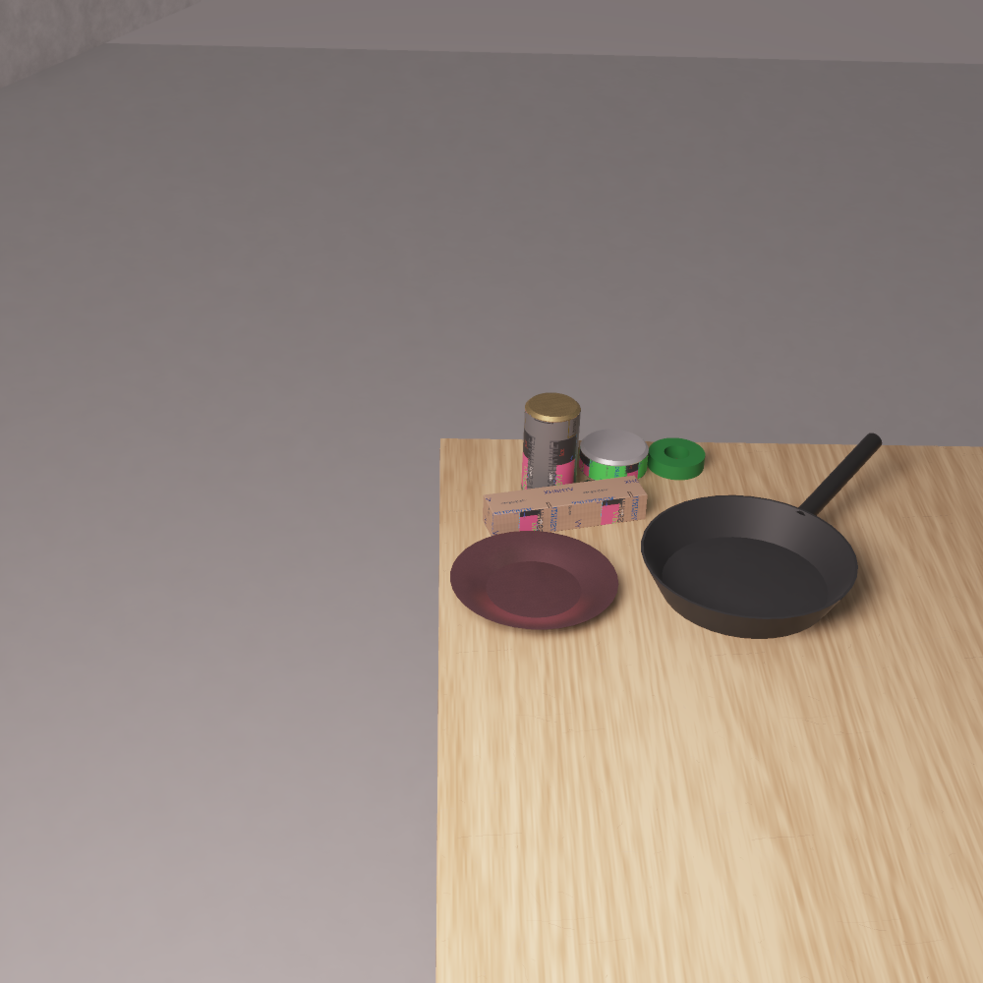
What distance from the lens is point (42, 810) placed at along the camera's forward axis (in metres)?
2.692

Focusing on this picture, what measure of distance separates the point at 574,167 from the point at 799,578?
137.78 inches

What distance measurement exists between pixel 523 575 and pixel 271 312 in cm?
254.8

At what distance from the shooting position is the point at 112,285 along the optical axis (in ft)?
14.264

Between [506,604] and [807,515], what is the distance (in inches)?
14.72

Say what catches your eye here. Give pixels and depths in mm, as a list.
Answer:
- plate (534,580): 1828 mm
- pan (755,558): 1877 mm

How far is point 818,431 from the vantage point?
3.817 m

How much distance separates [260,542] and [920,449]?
1.633 m

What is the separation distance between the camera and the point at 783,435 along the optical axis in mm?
3793

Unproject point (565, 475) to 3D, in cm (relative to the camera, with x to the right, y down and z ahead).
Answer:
(8.8, -1.9, 194.6)

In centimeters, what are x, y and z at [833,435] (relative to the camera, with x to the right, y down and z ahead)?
(79.5, -12.9, 380.0)

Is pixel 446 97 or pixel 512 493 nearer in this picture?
pixel 512 493

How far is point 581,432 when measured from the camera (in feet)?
12.398

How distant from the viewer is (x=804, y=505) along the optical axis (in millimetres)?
1898

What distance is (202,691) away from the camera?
295.8cm

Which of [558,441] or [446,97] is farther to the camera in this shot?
[446,97]

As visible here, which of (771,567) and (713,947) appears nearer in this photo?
(713,947)

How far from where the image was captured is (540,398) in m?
1.937
